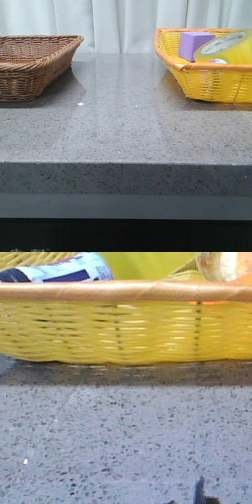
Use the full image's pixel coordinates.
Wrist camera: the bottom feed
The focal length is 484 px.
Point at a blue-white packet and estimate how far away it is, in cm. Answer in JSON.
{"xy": [51, 273], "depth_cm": 32.3}
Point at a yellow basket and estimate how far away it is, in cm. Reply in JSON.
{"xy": [165, 328], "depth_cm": 27.5}
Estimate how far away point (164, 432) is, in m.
0.254
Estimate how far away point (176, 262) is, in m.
0.360
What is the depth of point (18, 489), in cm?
22.4
